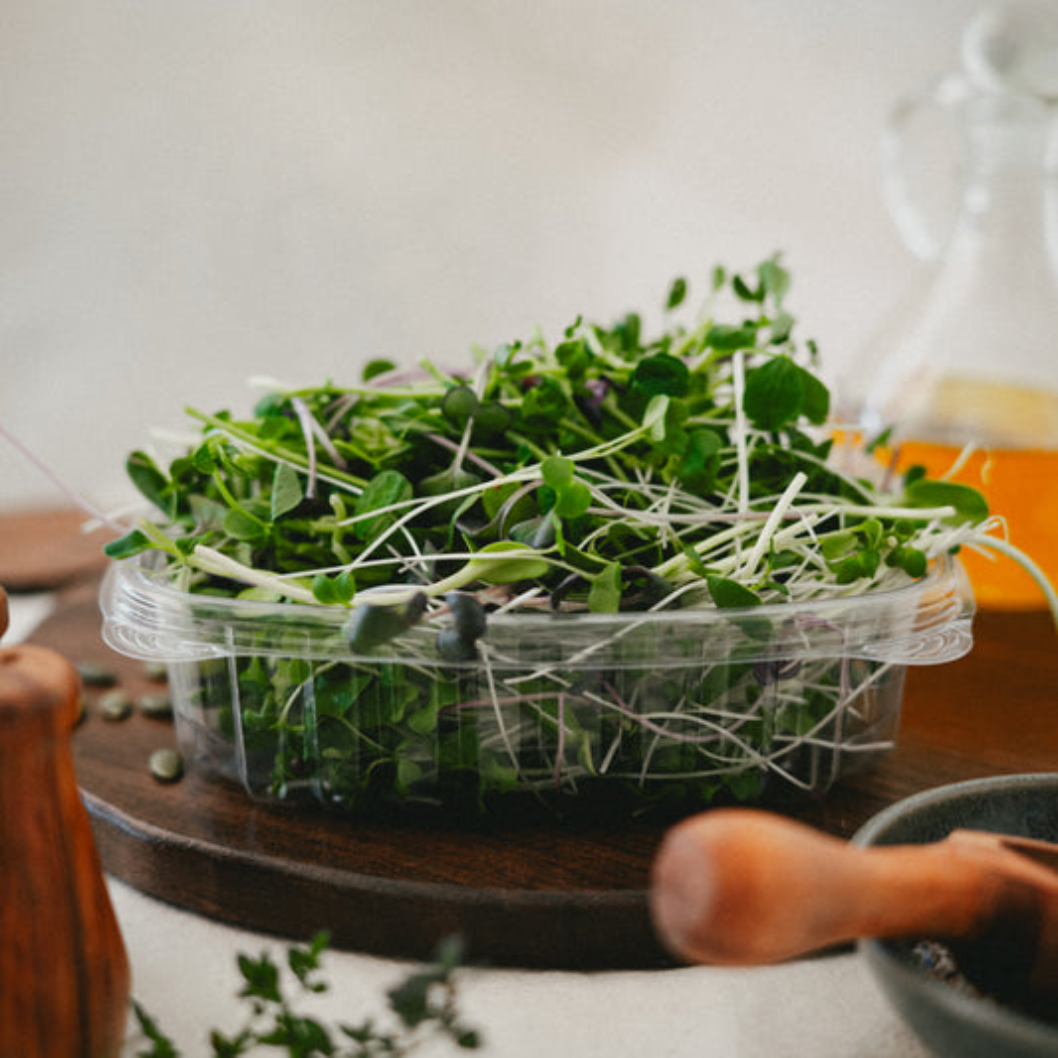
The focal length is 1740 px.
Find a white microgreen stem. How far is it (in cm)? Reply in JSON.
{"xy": [278, 453], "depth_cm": 39.0}
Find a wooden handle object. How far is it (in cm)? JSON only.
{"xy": [834, 888], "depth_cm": 26.7}
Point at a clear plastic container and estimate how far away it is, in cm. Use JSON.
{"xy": [536, 697], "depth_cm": 34.6}
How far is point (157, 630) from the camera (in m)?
0.356
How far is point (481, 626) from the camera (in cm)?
33.0
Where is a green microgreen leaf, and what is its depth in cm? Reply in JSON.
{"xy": [380, 503], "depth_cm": 36.8}
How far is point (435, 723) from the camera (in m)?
0.348
